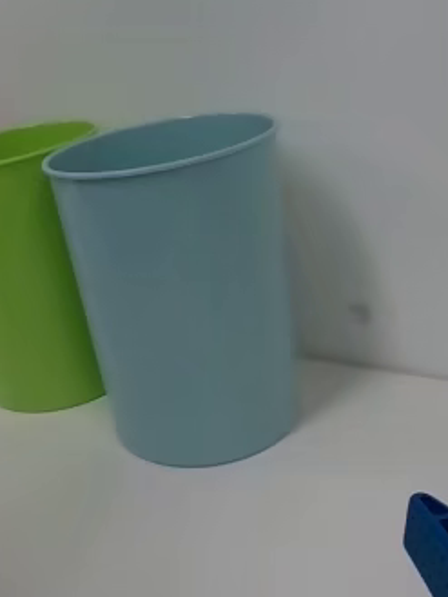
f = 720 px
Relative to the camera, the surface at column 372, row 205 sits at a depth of 56.3 centimeters.
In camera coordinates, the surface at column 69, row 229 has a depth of 47.6 centimeters.
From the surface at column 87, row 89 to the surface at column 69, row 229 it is 22.8 centimeters.
